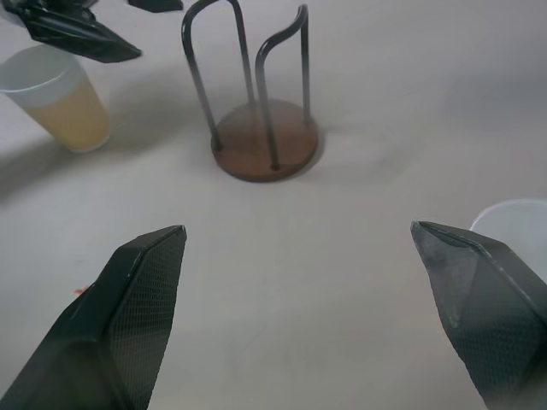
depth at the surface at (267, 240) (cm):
27
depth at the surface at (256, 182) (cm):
31
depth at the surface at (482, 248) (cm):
7
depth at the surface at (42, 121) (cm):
32
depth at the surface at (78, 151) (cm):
36
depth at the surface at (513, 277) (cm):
6
